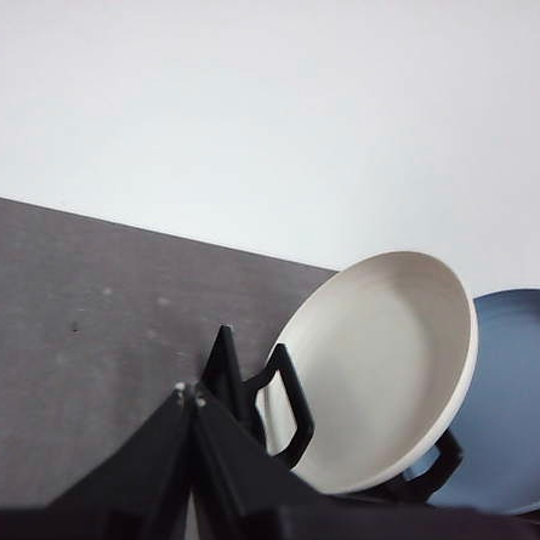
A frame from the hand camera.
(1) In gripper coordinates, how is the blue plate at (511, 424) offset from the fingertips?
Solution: 25.3cm to the right, 17.9cm down and 25.8cm forward, relative to the hand.
